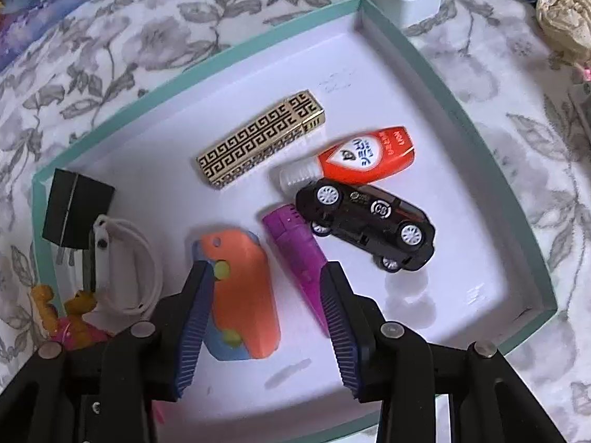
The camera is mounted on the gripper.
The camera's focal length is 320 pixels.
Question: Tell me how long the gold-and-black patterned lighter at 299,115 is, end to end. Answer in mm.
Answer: about 80 mm

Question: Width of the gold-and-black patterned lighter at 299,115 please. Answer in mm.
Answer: about 24 mm

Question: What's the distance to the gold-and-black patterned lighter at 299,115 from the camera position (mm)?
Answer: about 184 mm

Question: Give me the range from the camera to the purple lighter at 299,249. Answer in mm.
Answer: about 168 mm

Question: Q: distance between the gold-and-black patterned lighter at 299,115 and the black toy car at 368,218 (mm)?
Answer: about 75 mm

